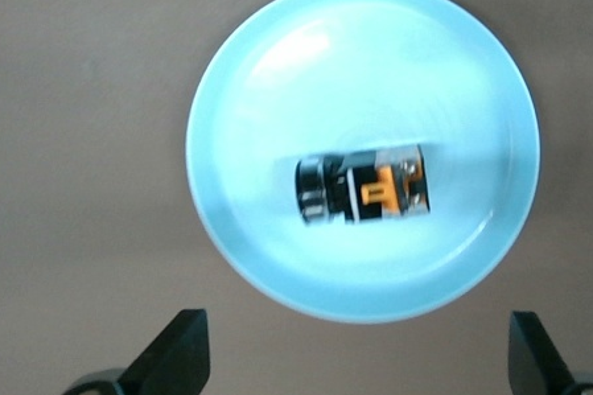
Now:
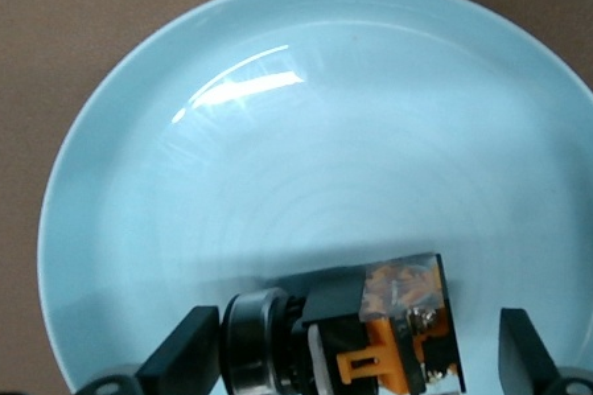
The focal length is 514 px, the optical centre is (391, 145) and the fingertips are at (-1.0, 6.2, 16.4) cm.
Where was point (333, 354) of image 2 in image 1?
[359, 186]
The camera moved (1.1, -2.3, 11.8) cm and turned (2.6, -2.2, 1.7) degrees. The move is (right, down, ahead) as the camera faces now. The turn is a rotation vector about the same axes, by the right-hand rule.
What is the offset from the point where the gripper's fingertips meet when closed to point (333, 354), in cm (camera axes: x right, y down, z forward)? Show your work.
In image 1: (359, 186)
Lens distortion: small
With the camera's turn undone = (359, 186) rotated by (-2.6, 2.2, -1.7) degrees = (380, 210)
Shift in y = 210 - 354 = -144 px
Pixels from centre = 210 - 145 = 65 px
Depth = (focal length * move down - pixels from centre * move ahead) / shift = (514 * (-2.3) - 65 * 11.8) / (-144) = (-1182.2 - 767) / (-144) = -1949.2 / (-144) = 13.5 cm
Right of the camera = (x - centre x) * depth / focal length = (333 - 391) * 13.5 / 514 = -1.5 cm
Down from the camera = (y - centre y) * depth / focal length = (354 - 145) * 13.5 / 514 = 5.5 cm
Offset = (right, down, depth) - fingertips = (-1.5, 5.5, 13.5) - (-1.0, 6.2, 16.4) = (-0.5, -0.7, -2.9) cm
Between the fingers? maybe
